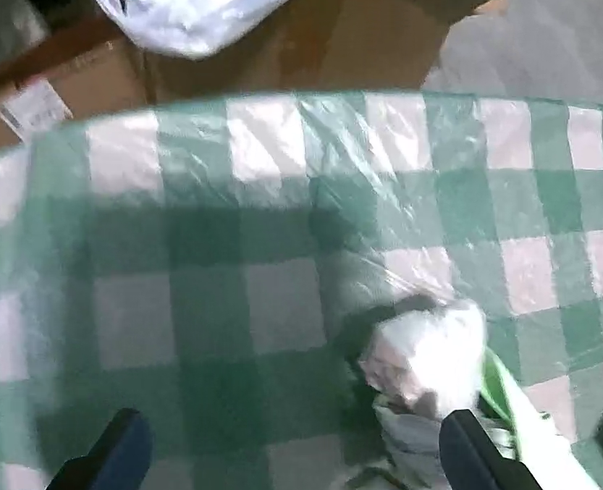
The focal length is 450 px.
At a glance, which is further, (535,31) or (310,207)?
(535,31)

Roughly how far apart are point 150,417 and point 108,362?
0.082ft

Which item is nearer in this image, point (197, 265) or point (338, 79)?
point (197, 265)

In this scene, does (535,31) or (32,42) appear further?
(535,31)

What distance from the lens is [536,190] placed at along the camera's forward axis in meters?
0.199

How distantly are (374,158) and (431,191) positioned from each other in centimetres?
2.9

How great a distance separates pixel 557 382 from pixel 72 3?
73.5cm

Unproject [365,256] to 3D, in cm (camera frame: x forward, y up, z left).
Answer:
(18.0, -0.5, -2.6)

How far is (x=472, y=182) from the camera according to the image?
0.193 meters

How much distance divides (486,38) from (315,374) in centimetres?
81.9

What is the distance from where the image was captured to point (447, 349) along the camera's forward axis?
5.06 inches

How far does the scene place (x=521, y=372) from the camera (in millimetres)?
178

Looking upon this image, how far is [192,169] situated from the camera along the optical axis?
17.2 cm

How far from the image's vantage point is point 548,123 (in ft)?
0.660

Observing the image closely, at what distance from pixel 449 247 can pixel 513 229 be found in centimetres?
3.7

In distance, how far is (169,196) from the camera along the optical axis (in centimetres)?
16.8

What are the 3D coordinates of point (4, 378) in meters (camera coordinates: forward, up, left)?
(0.140, -0.049, 0.117)

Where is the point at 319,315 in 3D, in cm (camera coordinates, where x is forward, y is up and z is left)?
(17.0, -2.7, -0.7)

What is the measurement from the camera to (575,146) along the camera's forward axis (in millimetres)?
205

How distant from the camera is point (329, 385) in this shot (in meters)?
0.163

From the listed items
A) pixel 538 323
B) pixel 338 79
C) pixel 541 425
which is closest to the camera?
pixel 541 425

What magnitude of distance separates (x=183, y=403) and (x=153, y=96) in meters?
0.486

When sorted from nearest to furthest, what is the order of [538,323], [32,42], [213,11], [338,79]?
[538,323]
[213,11]
[338,79]
[32,42]
